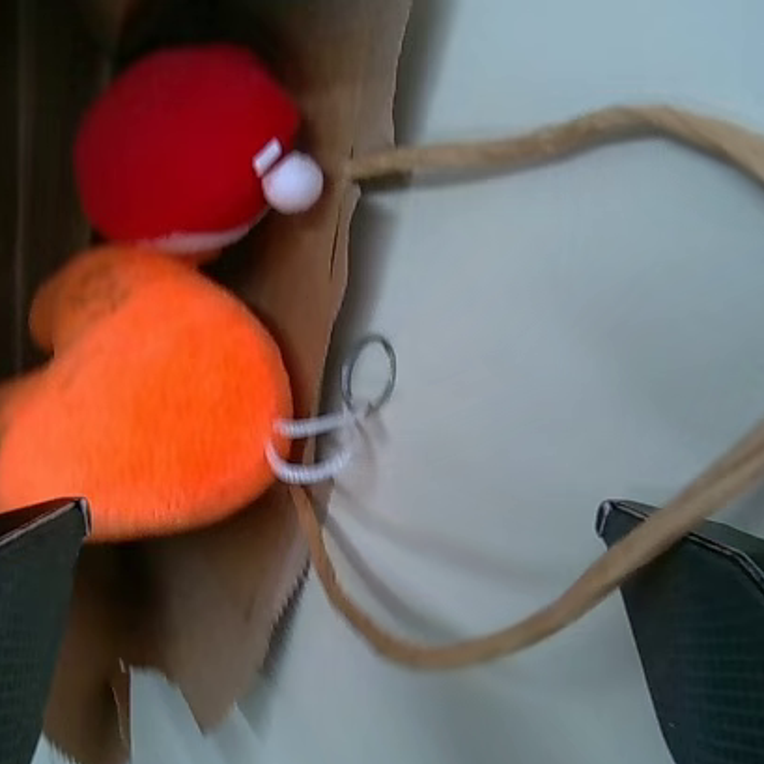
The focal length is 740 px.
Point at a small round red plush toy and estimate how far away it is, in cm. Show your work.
Pixel: (198, 185)
Endpoints: (143, 58), (230, 242)
Span in the image = √((230 − 143)² + (242 − 58)²) = 204 px
Actual span ≈ 4.3 cm
Distance = focal length × actual span ÷ span in the image = 740 × 4.3 ÷ 204 = 15.6 cm
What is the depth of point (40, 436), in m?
0.16
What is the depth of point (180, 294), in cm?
15.5
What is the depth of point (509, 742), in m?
0.12
